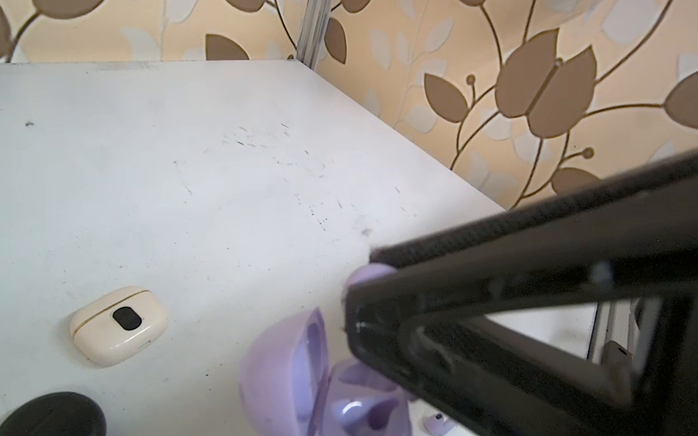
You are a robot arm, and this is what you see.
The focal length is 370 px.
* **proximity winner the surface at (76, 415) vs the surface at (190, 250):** The surface at (76, 415).
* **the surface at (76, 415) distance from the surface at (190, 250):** 15.6cm.
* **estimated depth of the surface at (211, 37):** 68.0cm.
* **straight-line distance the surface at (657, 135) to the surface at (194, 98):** 67.5cm.
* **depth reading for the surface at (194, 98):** 55.2cm.
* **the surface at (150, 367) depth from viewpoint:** 25.5cm.
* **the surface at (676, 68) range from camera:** 51.0cm.
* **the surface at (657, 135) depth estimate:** 53.8cm.
